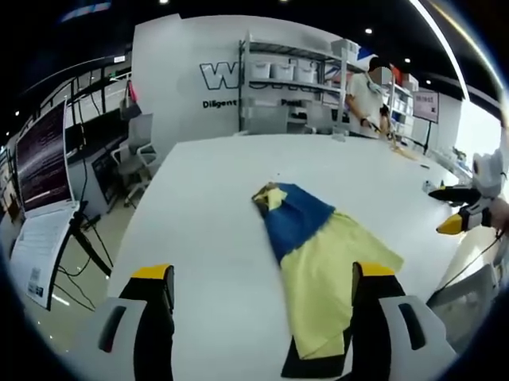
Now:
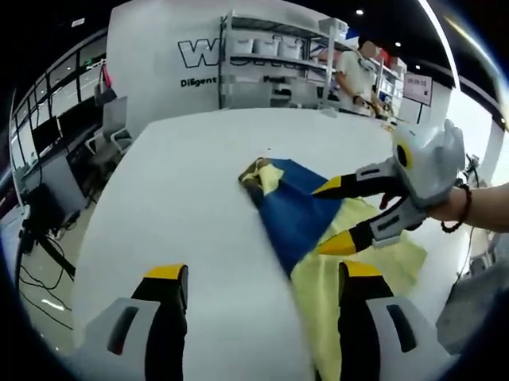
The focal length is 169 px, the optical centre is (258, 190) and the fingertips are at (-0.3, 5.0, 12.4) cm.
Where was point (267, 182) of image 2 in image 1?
[273, 201]
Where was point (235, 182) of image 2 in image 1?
[248, 201]
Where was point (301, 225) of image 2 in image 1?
[294, 233]
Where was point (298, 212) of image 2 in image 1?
[293, 224]
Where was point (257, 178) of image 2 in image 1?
[265, 198]
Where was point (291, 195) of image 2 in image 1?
[289, 211]
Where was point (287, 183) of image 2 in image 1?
[288, 203]
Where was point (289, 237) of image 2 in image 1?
[284, 241]
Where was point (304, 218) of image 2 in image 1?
[296, 228]
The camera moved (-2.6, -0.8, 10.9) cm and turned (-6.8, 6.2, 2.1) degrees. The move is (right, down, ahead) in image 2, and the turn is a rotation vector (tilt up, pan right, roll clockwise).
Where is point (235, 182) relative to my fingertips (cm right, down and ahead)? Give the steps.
In image 1: (248, 201)
Lens distortion: small
With the camera's turn undone = (248, 201) rotated by (6.8, -6.2, -2.1) degrees = (230, 182)
Disparity in x = 230 - 235 = -5 px, too small to triangulate
Depth by eye ≈ 34.0 cm
Right of the camera = (x - centre x) * depth / focal length = (235 - 258) * 34.0 / 169 = -4.6 cm
Down from the camera = (y - centre y) * depth / focal length = (182 - 190) * 34.0 / 169 = -1.6 cm
From the fingertips = (right, down, depth) - fingertips = (-4.6, -1.6, 34.0) - (-0.3, 5.0, 12.4) = (-4.3, -6.6, 21.6) cm
Between the fingers? no
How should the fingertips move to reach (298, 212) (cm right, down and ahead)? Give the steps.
In image 1: (293, 224)
Lens distortion: small
With the camera's turn undone = (293, 224) rotated by (6.8, -6.2, -2.1) degrees = (275, 202)
Disparity in x = 275 - 298 = -23 px
Pixels from centre = 275 - 258 = 17 px
Depth = (focal length * move right - pixels from centre * move ahead) / disparity = (169 * (-2.6) - 17 * 10.9) / (-23) = (-439.4 - 185.3) / (-23) = -624.7 / (-23) = 27.2 cm
Right of the camera ≈ 6.7 cm
Down from the camera ≈ 3.6 cm
From the fingertips = (right, down, depth) - fingertips = (6.7, 3.6, 27.2) - (-0.3, 5.0, 12.4) = (7.0, -1.4, 14.8) cm
Between the fingers? no
